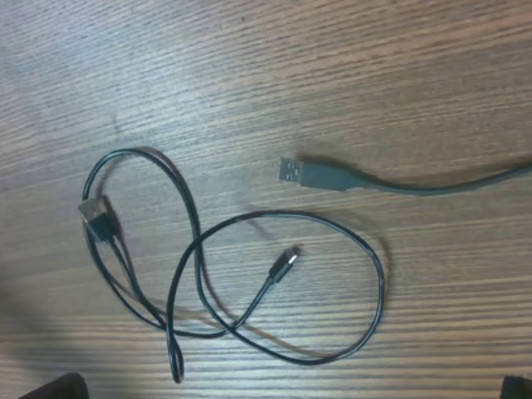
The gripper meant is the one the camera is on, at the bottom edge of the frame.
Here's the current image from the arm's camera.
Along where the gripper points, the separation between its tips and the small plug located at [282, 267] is 6.3 inches.
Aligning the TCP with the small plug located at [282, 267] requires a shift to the left.
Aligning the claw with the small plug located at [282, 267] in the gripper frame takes 0.5 inches to the left and 2.1 inches down.
